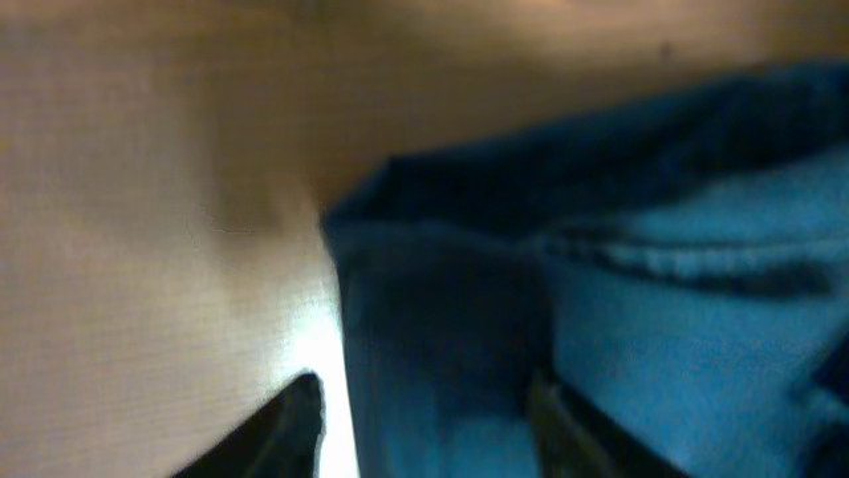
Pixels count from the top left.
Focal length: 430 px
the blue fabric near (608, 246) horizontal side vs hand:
right
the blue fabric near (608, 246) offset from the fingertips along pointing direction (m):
0.061
